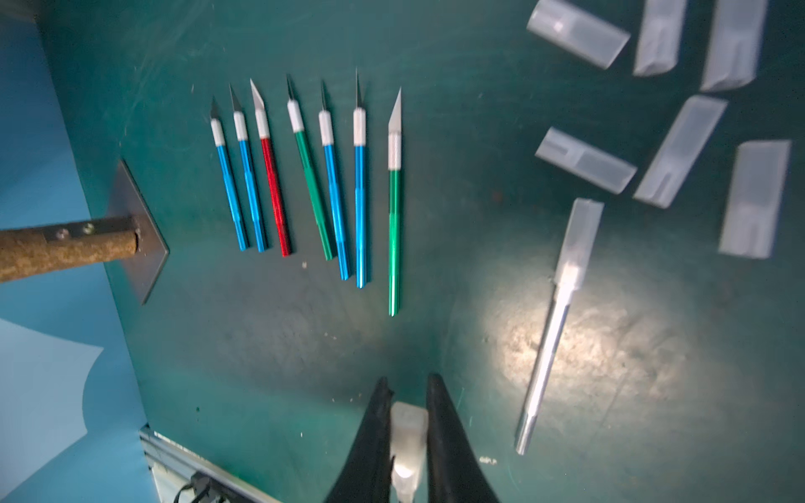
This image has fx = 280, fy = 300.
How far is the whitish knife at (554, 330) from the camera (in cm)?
15.6
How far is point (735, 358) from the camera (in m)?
0.122
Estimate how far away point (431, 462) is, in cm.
7.0
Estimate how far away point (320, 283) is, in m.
0.232
